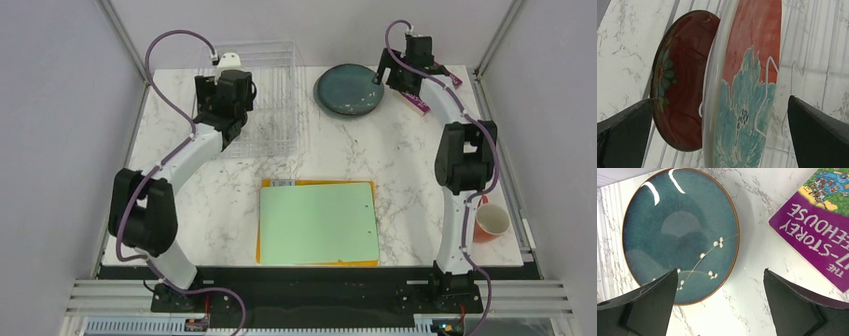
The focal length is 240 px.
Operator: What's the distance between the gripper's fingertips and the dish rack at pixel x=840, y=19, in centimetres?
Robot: roughly 28.3 centimetres
